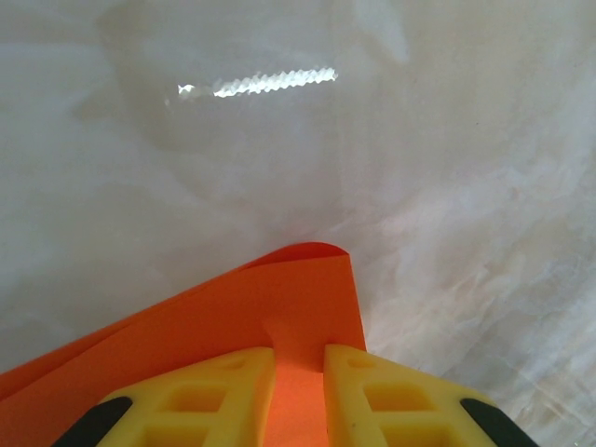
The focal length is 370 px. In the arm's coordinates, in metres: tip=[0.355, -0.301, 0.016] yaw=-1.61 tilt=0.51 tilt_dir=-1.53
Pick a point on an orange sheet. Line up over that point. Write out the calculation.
Orange sheet: pixel (280, 307)
Spot straight below the gripper: (295, 360)
Offset right in the picture ~ -0.005 m
Offset up in the picture ~ 0.018 m
Picture right, in the arm's axes = (cos(yaw), sin(yaw)) = (cos(-1.61), sin(-1.61)) = (-0.039, -0.999)
Picture up, in the arm's axes = (-sin(yaw), cos(yaw)) = (0.999, -0.039)
Move = offset right * picture right + offset up * picture up = -0.005 * (-0.039, -0.999) + 0.018 * (0.999, -0.039) = (0.018, 0.004) m
Target = tip + move = (0.355, -0.301) + (0.018, 0.004) = (0.373, -0.297) m
Length of the move = sqrt(0.018**2 + 0.004**2) = 0.018 m
Lined up to begin with (within 0.02 m)? 0.018 < 0.02, so yes
